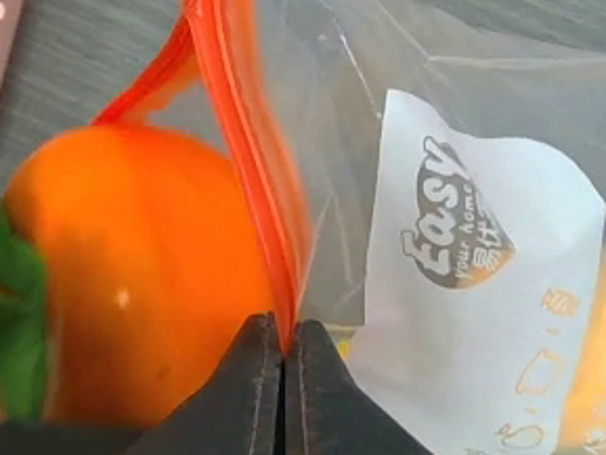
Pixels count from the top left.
> The spot at (158,229) — depth?
15.4 centimetres
> Given 60 centimetres, is the spot at (93,49) nearer the camera than that?
yes
> What is the depth value of the spot at (212,357)?
14.8 centimetres
> Would the spot at (133,290) be farther from the viewpoint than the spot at (40,84)?
no
> Please determine how far apart the spot at (133,290) and the spot at (227,359) are.
3.7 centimetres
> distance camera the spot at (227,359)
12.0 centimetres
